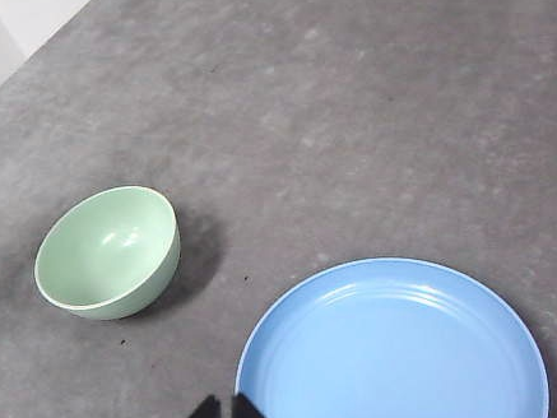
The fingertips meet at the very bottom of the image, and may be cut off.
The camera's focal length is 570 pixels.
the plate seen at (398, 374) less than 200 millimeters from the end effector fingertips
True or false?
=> false
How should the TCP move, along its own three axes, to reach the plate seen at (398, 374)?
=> 123 millimeters right; 138 millimeters down; 247 millimeters forward
